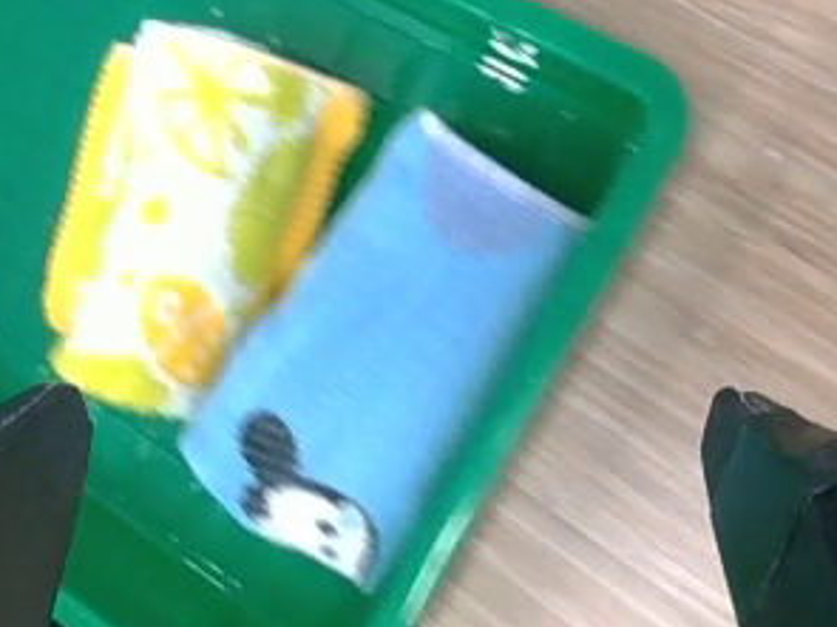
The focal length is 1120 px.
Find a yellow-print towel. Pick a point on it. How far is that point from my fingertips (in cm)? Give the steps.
Where the fingertips would meet: pixel (389, 425), depth: about 14.9 cm
Yellow-print towel: pixel (214, 148), depth: about 35.3 cm
Forward = object depth - fingertip depth = 35.3 - 14.9 = 20.4 cm
Right of the fingertips: about -5.9 cm
Down from the fingertips: about -6.3 cm
Total distance = sqrt(forward^2 + right^2 + down^2) = sqrt(20.4^2 + (-5.9)^2 + (-6.3)^2) = 22.2 cm
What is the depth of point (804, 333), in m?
0.348
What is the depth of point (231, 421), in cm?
34.7
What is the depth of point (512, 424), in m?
0.320
